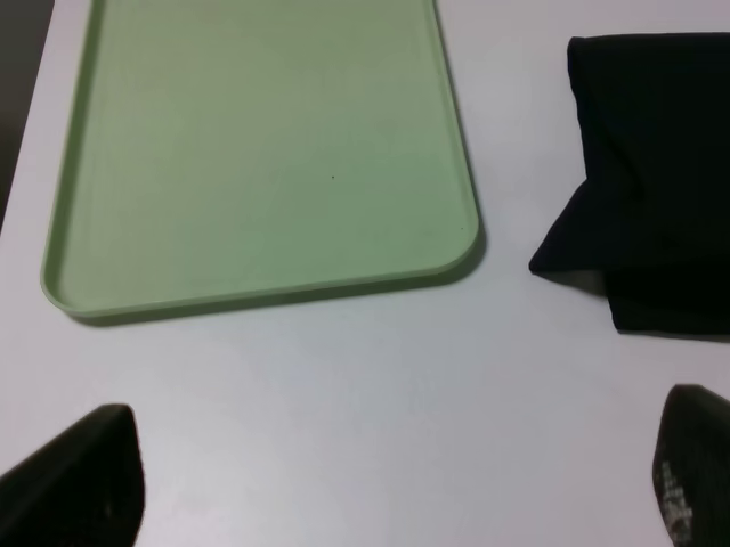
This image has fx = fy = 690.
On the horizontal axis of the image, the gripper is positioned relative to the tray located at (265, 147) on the right.
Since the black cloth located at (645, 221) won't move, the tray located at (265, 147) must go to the right in the image to meet it.
